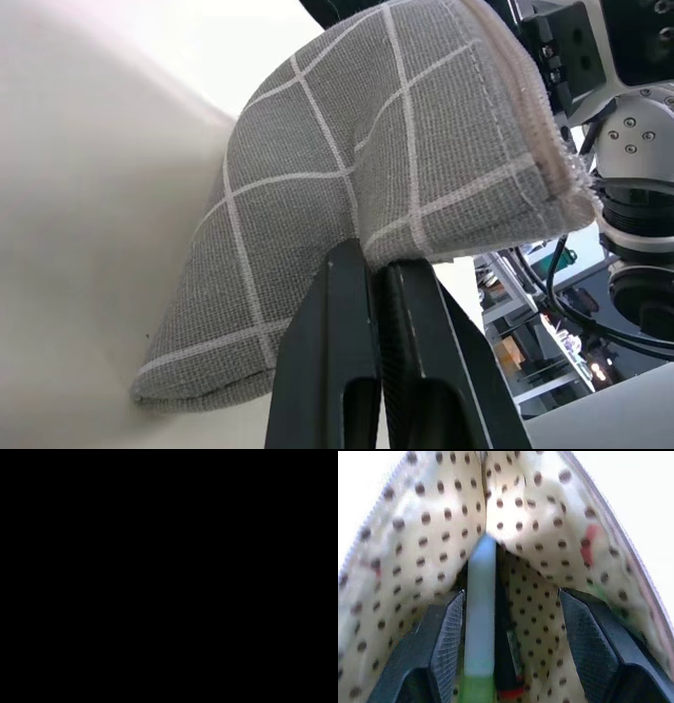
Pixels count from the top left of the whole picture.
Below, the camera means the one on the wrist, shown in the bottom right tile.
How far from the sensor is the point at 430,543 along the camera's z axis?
85 millimetres

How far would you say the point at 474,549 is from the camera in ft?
0.372

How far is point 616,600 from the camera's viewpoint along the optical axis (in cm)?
7.3

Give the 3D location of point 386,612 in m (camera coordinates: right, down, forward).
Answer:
(-0.042, 0.013, 0.076)

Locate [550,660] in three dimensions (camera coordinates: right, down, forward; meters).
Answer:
(0.024, 0.045, 0.117)

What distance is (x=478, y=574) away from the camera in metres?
0.114

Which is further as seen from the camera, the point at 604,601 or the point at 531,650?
the point at 531,650

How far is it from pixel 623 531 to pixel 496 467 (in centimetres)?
6.3

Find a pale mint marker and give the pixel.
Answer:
(480, 610)

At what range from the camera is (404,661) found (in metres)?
0.058

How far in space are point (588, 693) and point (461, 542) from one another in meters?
0.079

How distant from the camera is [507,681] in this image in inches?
4.79

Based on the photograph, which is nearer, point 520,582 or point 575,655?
point 575,655

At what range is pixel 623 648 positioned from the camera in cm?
6.1

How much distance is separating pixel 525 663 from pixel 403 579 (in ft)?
0.275

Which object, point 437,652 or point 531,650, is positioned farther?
point 531,650

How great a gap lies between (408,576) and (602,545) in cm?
7.0

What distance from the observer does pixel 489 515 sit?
0.363 ft
